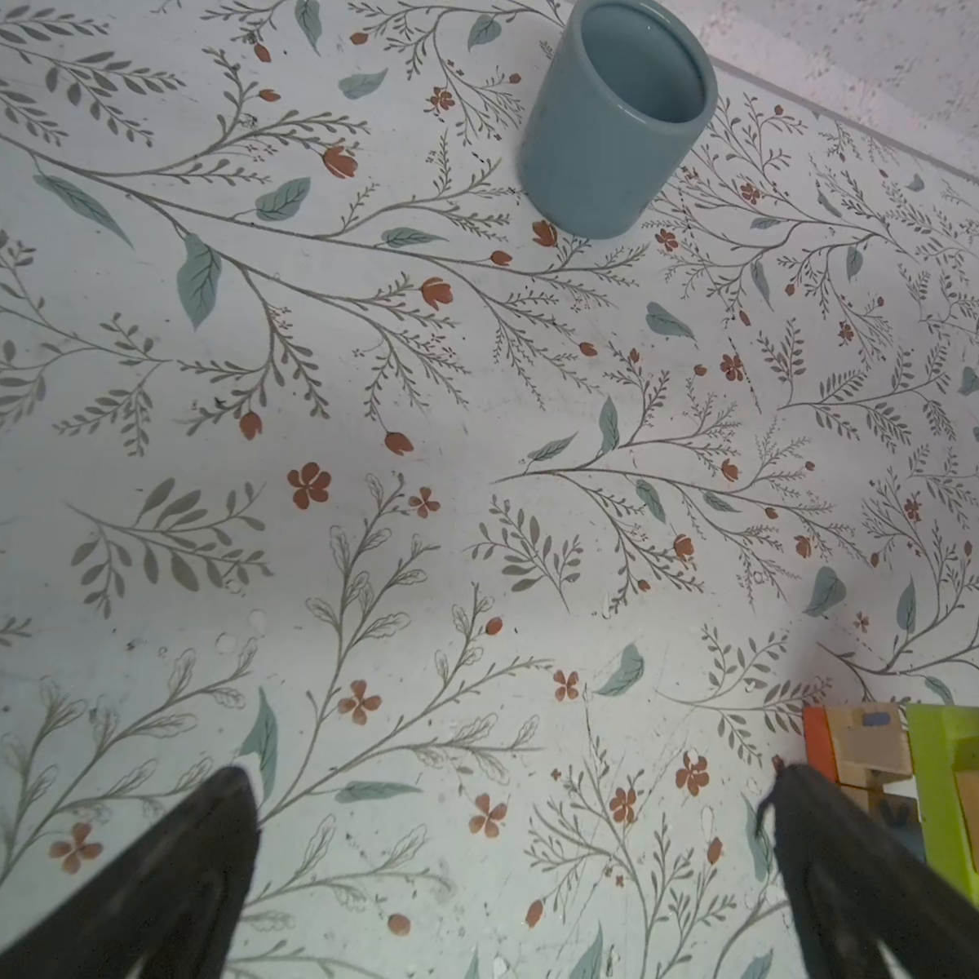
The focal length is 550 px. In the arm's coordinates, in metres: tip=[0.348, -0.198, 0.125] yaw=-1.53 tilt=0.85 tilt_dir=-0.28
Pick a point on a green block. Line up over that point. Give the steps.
Green block: pixel (955, 739)
Spot straight below the gripper: (404, 739)
Offset right in the image: about 0.186 m
Offset up in the image: about -0.002 m
Image right, in the arm's axes = (cos(yaw), sin(yaw)) = (cos(-1.53), sin(-1.53)) = (0.041, -0.999)
Image up, in the arm's axes = (-sin(yaw), cos(yaw)) = (0.999, 0.041)
Move = offset right * image right + offset up * image up = 0.186 * (0.041, -0.999) + (-0.002) * (0.999, 0.041) = (0.006, -0.186) m
Goal = tip + move = (0.348, -0.198) + (0.006, -0.186) = (0.354, -0.384) m
Distance to move = sqrt(0.006^2 + (-0.186)^2) = 0.186 m
Lined up to begin with (within 0.02 m)? 0.186 >= 0.02, so no
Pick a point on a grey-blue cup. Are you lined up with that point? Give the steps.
Grey-blue cup: pixel (586, 192)
Spot straight below the gripper: (404, 739)
Offset right in the image: about 0.069 m
Offset up in the image: about 0.231 m
Image right, in the arm's axes = (cos(yaw), sin(yaw)) = (cos(-1.53), sin(-1.53)) = (0.041, -0.999)
Image up, in the arm's axes = (-sin(yaw), cos(yaw)) = (0.999, 0.041)
Move = offset right * image right + offset up * image up = 0.069 * (0.041, -0.999) + 0.231 * (0.999, 0.041) = (0.234, -0.059) m
Goal = tip + move = (0.348, -0.198) + (0.234, -0.059) = (0.582, -0.257) m
Distance to move = sqrt(0.234^2 + (-0.059)^2) = 0.241 m
Lined up (within 0.02 m)? 0.241 >= 0.02, so no
